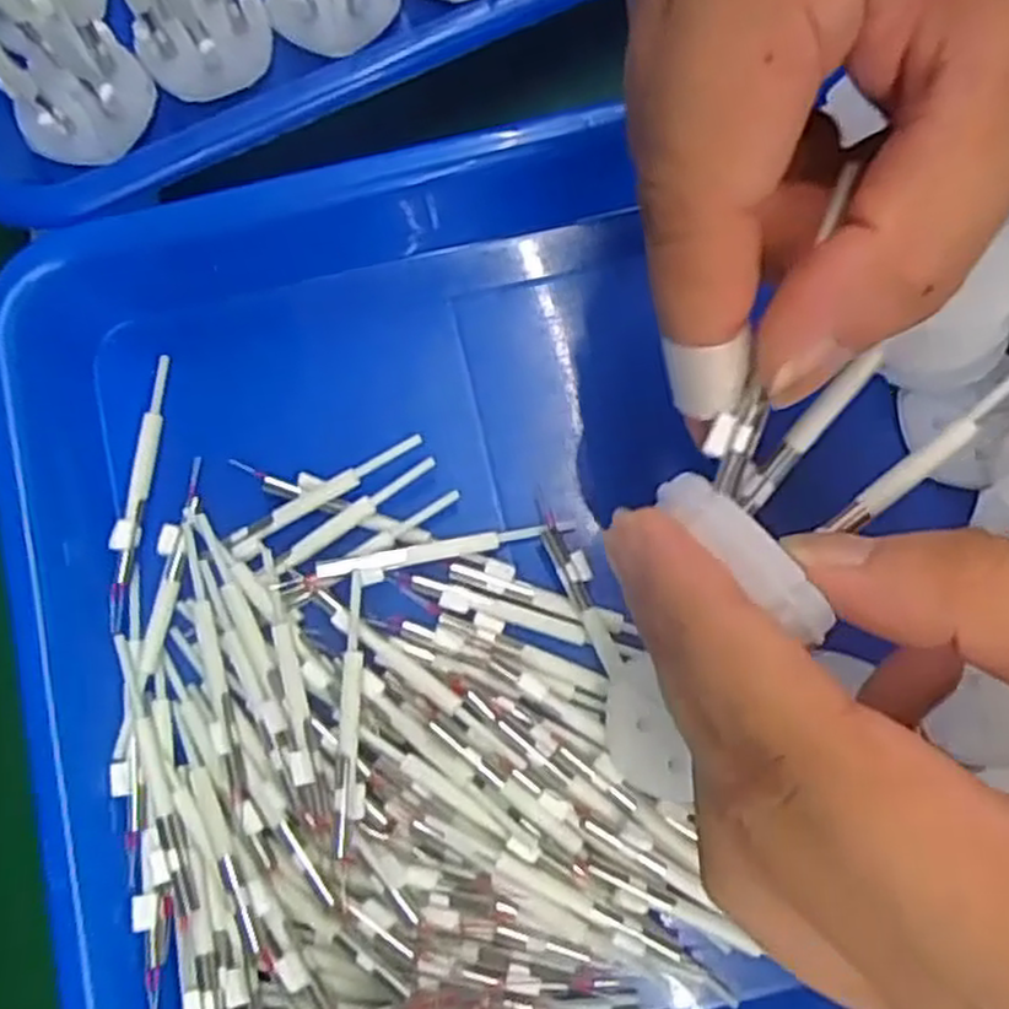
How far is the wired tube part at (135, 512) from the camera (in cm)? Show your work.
Opposite edges: (170, 358), (112, 634)
True size ≈ 7.6 cm
Size in the image = √((170 − 112)² + (634 − 358)²) = 282 px
Focal length ≈ 910 px
Distance from the camera = focal length × true size / size in the image = 910 × 7.6 / 282 = 24.5 cm
